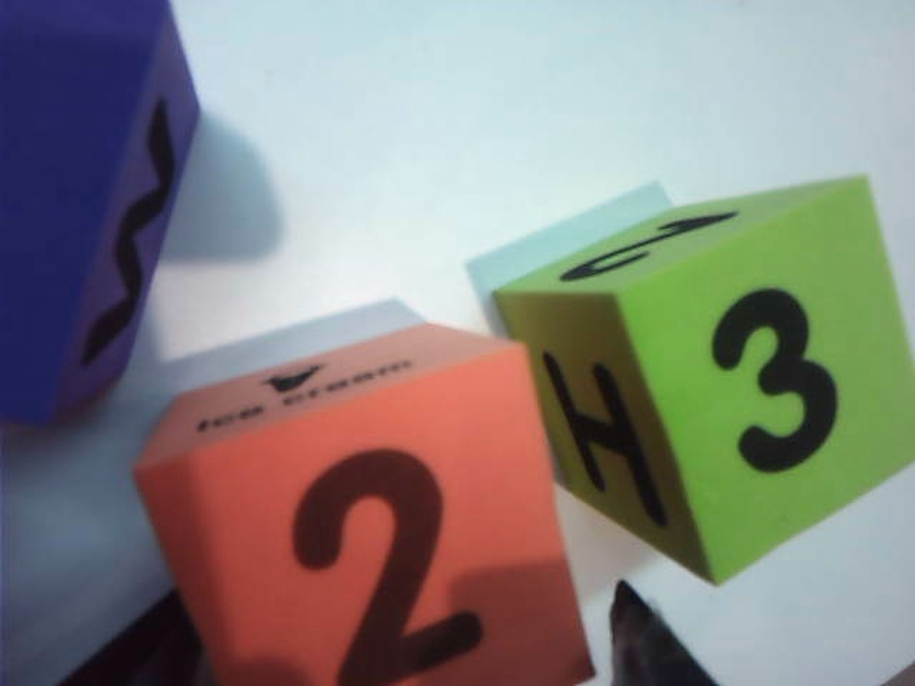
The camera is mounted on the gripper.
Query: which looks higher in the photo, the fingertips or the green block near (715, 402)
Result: the green block near (715, 402)
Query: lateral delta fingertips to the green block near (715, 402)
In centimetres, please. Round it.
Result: right 5 centimetres
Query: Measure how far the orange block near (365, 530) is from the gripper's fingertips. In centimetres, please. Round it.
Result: 2 centimetres
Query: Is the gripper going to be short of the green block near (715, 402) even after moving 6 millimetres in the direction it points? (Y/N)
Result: Y
